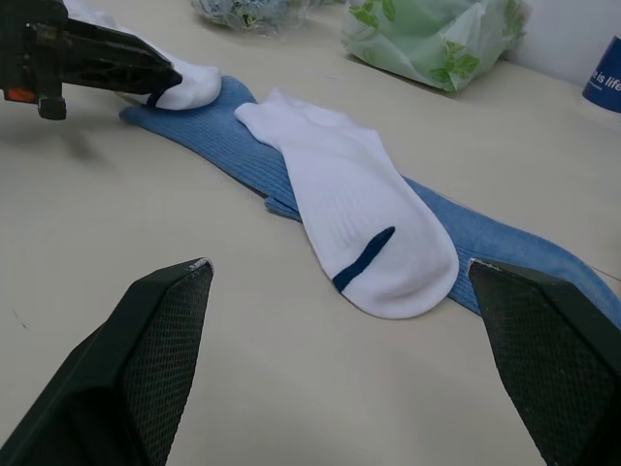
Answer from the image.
| which nearer the surface at x=55, y=136 or the surface at x=517, y=269 | The surface at x=517, y=269 |
| farther from camera (the surface at x=479, y=282 vs the surface at x=492, y=209) | The surface at x=492, y=209 |
| the surface at x=174, y=283 range from camera | 7.7 centimeters |
| nearest to cam (the surface at x=141, y=388|the surface at x=308, y=155) | The surface at x=141, y=388 |
| the surface at x=141, y=388 to the surface at x=517, y=269 dist | 8.2 centimeters |
| the surface at x=479, y=282 to the surface at x=308, y=155 dist | 16.0 centimeters |
